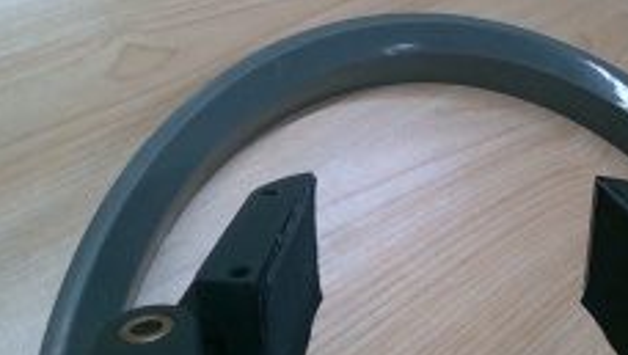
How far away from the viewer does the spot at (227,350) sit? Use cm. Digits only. 7.5
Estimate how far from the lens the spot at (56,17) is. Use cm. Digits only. 18.3
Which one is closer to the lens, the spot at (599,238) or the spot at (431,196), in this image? spot at (599,238)
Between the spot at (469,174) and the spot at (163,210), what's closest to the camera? spot at (163,210)
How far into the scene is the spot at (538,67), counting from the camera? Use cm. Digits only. 20.7
